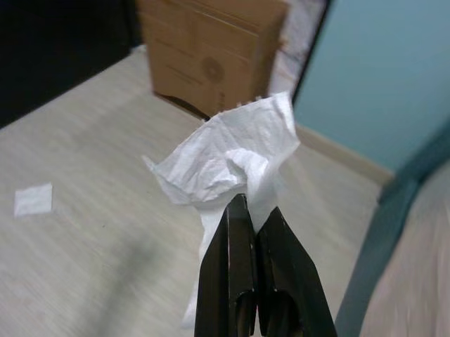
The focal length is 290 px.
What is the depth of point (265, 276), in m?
0.068
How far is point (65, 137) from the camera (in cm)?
99.2
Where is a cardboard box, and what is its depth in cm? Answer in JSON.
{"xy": [211, 48], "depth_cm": 82.1}
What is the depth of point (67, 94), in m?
1.105
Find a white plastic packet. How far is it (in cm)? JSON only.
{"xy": [233, 156], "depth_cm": 11.1}
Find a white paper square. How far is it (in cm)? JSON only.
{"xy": [33, 200], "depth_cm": 85.5}
